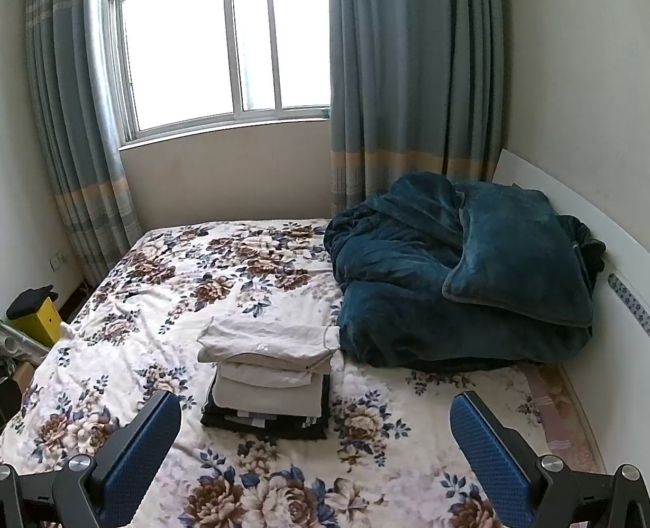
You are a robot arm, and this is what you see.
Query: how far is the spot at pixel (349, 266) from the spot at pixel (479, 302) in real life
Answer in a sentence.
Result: They're about 309 mm apart.
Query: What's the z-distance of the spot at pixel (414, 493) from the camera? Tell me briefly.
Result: 393 mm, roughly.
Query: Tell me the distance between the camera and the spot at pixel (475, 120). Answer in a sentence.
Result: The spot at pixel (475, 120) sits about 1015 mm away.
